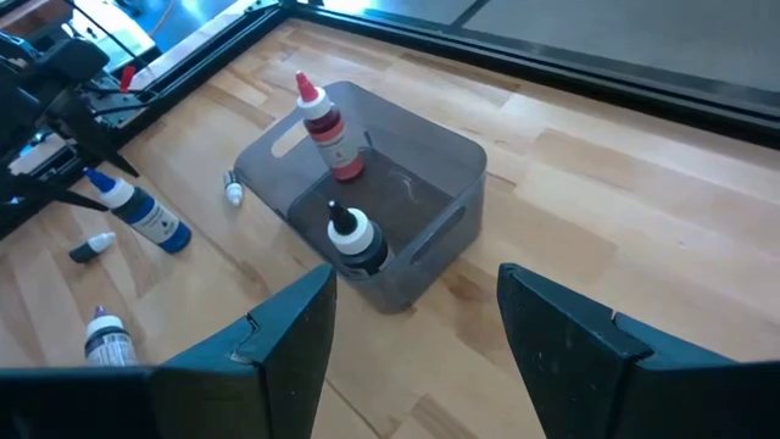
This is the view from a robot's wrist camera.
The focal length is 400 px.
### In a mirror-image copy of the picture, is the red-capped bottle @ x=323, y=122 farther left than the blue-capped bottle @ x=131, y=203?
Yes

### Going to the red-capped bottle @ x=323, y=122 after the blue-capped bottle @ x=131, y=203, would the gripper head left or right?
Right

